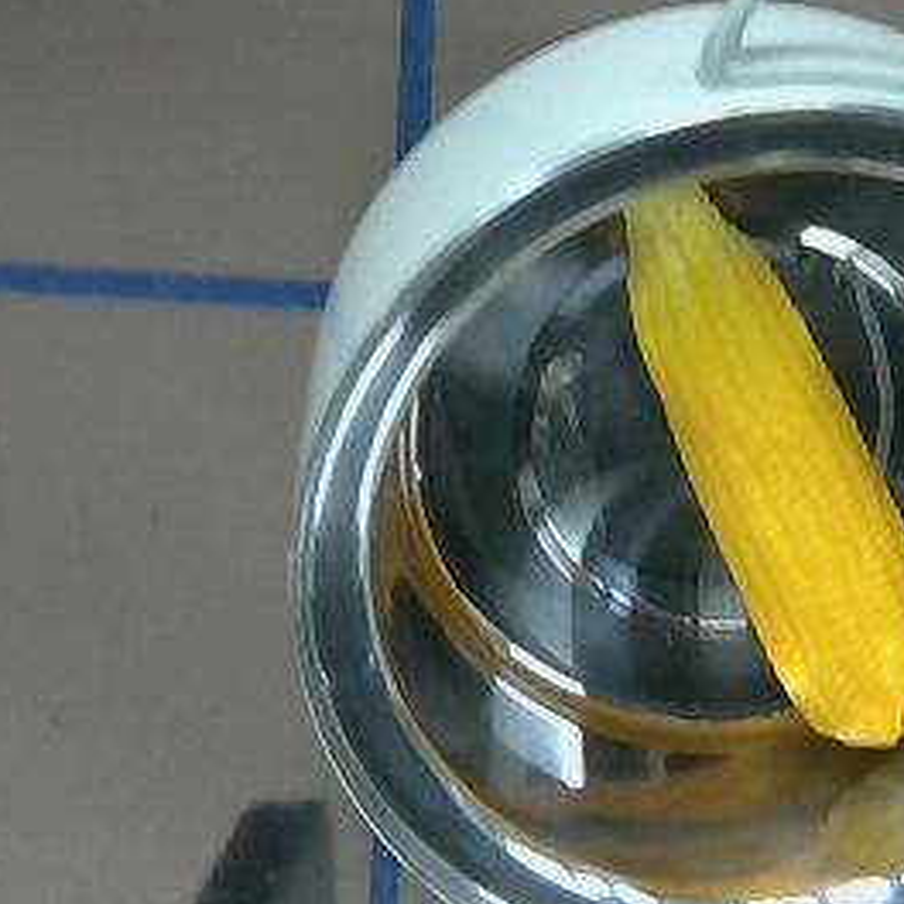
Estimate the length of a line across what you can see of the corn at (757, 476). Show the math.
Real size ≈ 4.9 cm
Edge pixels: (699, 502), (862, 429)
Size in the image = √((862 − 699)² + (502 − 429)²) = 179 px
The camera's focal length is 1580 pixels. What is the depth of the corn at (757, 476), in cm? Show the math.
Depth = focal length × real size ÷ size in the image = 1580 × 4.9 ÷ 179 = 43.3 cm
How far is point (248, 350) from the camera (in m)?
0.486
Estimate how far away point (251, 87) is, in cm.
46.3
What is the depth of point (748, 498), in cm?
42.5
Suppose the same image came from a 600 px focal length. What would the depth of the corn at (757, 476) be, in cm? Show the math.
Depth = focal length × real size ÷ size in the image = 600 × 4.9 ÷ 179 = 16.4 cm
